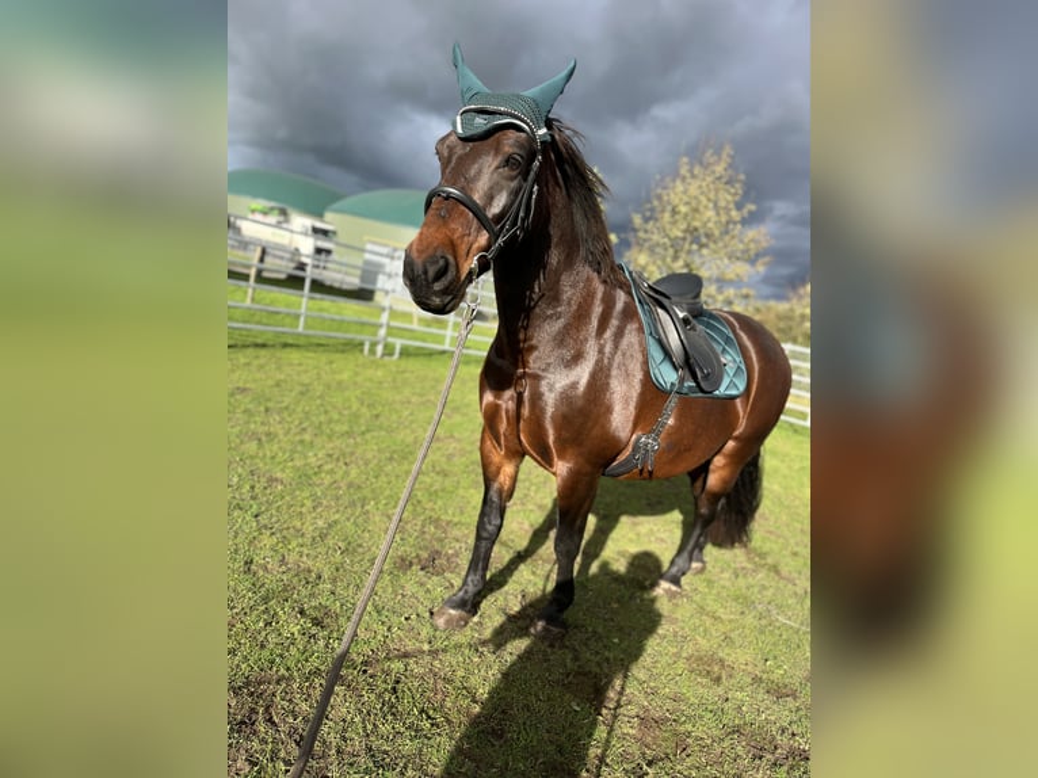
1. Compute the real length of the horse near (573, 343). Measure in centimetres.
220
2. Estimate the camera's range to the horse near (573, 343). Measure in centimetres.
229
